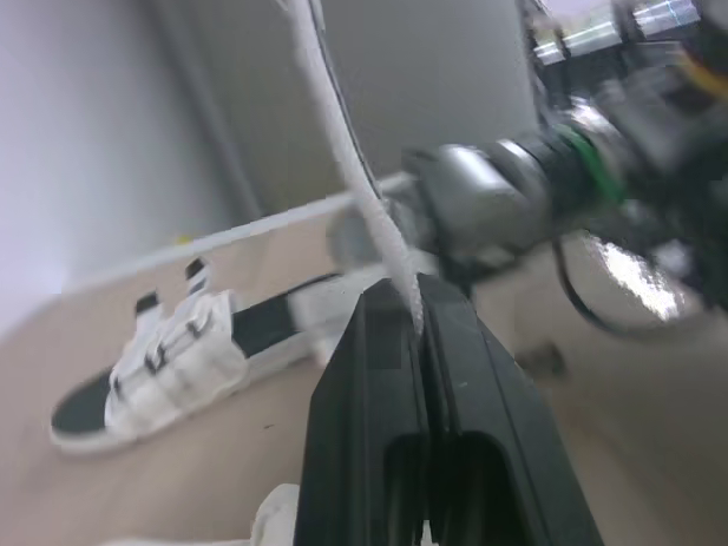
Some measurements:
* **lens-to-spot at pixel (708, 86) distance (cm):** 23.9
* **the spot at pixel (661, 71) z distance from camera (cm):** 25.6
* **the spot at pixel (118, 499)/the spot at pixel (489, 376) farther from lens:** spot at pixel (118, 499)
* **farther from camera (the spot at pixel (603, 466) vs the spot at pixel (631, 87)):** spot at pixel (631, 87)
